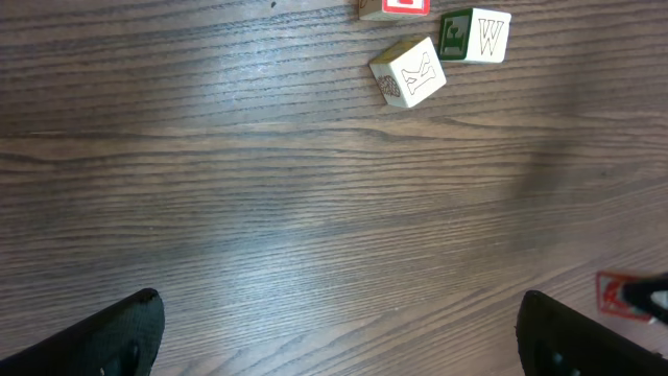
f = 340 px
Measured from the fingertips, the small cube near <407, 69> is 14.9 cm away.
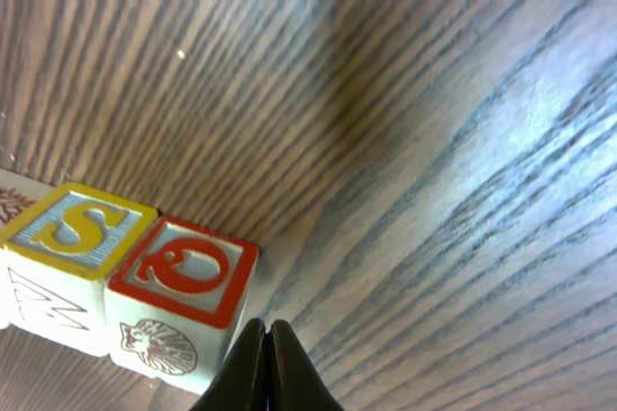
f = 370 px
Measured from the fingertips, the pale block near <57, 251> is 5.6 cm away.
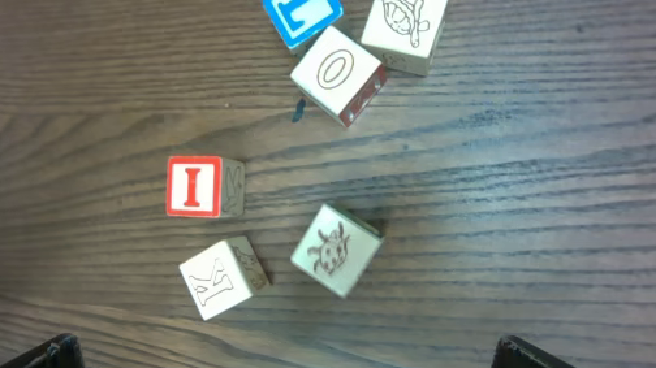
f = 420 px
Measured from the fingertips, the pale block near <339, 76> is 13.2 cm away.
